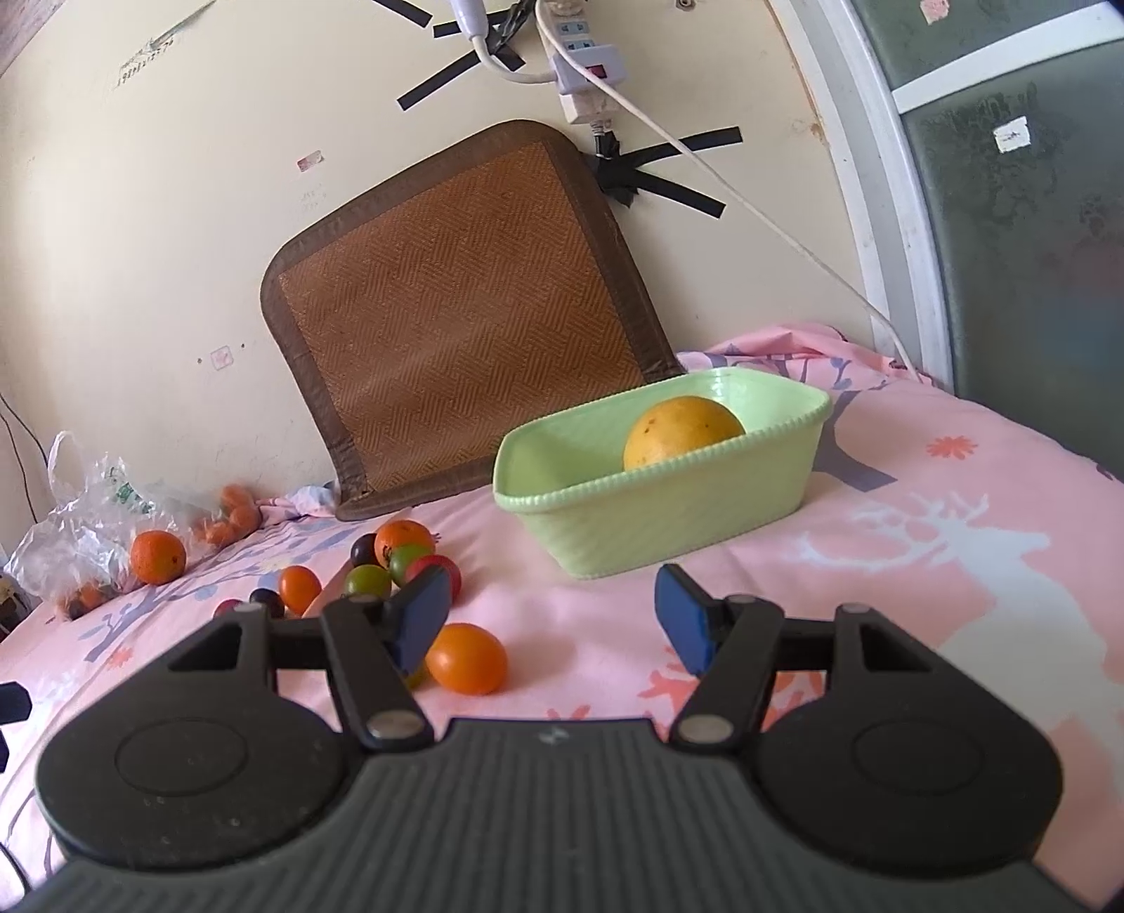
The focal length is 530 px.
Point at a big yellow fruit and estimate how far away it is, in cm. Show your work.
Position in the image: (676, 426)
Edges: (626, 443), (728, 409)
Size in pixels = √((728 - 626)² + (443 - 409)²) = 108 px
Actual size ≈ 5.2 cm
Depth = focal length × actual size / size in pixels = 530 × 5.2 / 108 = 25.5 cm
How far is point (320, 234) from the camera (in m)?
0.498
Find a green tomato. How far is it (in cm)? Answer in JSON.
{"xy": [369, 578], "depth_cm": 27.9}
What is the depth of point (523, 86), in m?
0.453
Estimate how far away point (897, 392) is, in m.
0.328
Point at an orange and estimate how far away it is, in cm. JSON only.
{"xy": [158, 556], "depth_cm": 44.4}
